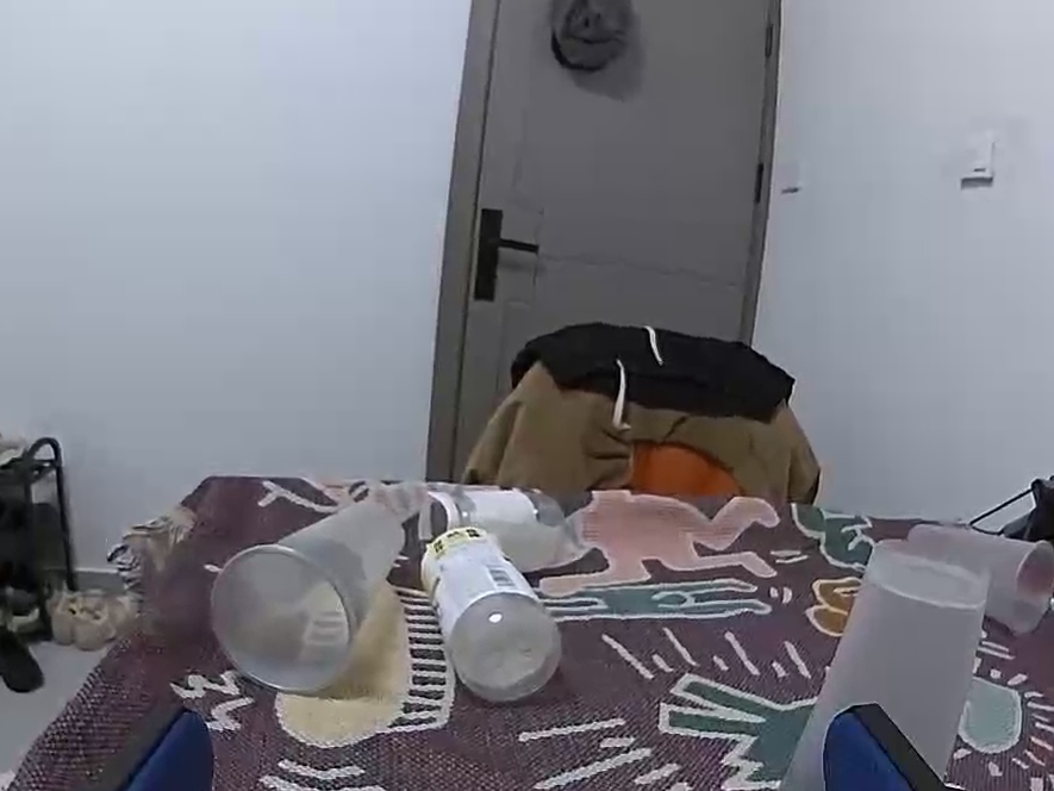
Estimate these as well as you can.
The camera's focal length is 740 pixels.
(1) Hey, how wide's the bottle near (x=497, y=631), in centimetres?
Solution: approx. 5.8 cm
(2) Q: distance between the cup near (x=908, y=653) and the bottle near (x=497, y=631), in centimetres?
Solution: approx. 22.4 cm
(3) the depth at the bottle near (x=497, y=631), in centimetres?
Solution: approx. 40.2 cm
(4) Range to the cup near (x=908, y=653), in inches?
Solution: approx. 9.6 in
